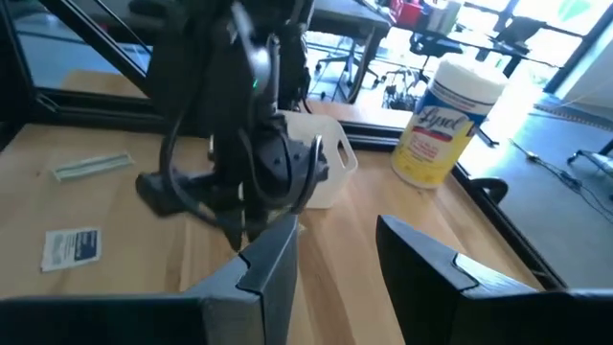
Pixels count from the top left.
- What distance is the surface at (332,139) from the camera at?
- about 50.7 cm
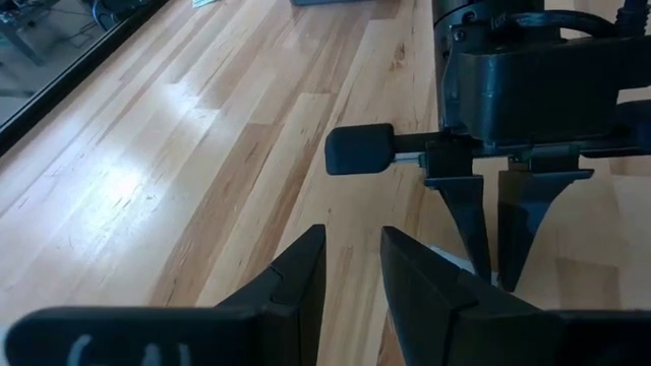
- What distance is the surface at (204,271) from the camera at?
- about 24.9 cm
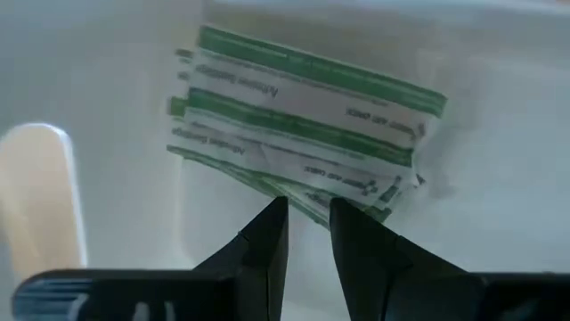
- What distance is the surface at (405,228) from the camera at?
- about 12.1 cm
